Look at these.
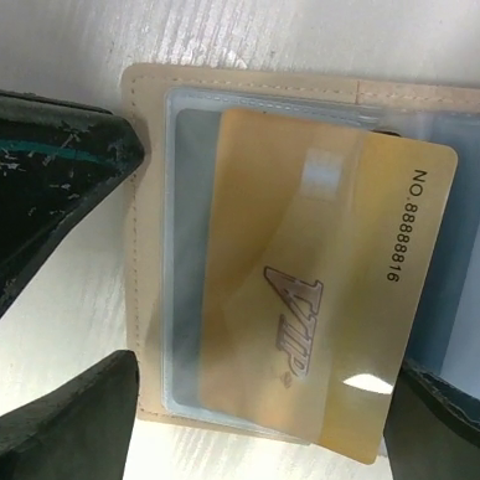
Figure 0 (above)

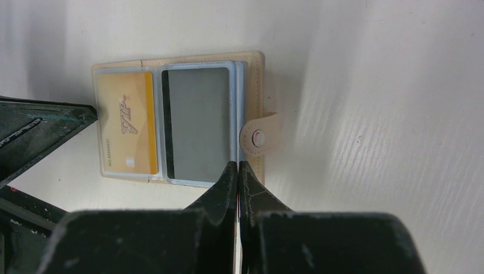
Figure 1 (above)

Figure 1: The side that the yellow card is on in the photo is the left.
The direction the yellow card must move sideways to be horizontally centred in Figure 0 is left.
